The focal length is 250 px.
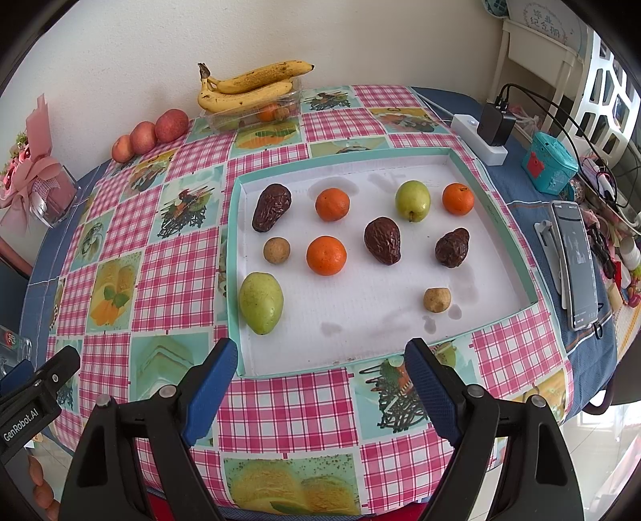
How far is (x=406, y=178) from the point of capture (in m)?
0.286

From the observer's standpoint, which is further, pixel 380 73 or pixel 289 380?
pixel 380 73

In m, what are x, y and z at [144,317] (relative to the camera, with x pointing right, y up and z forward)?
(-0.209, -0.050, 0.237)

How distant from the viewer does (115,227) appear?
1.032ft

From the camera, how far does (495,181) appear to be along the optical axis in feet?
0.912

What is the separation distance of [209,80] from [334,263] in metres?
0.424

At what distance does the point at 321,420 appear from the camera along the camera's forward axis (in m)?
0.180

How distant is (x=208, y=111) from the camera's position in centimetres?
32.8

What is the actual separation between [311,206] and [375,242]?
0.315 feet

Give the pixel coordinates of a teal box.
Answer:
(551, 162)

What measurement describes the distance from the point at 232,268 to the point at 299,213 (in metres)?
0.099

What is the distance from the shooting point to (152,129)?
38.6 centimetres

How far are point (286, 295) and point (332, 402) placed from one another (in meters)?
0.107

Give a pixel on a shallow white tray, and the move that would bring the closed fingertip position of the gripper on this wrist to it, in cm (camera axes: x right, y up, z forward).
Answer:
[361, 321], offset (3.6, -0.4, 8.6)

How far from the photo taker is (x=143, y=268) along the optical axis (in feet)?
0.880

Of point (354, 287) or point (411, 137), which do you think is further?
point (411, 137)

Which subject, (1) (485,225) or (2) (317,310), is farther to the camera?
(1) (485,225)

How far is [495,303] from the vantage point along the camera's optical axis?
0.206 m

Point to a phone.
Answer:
(575, 265)

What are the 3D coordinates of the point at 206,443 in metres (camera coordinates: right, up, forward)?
(-0.104, -0.156, 0.171)
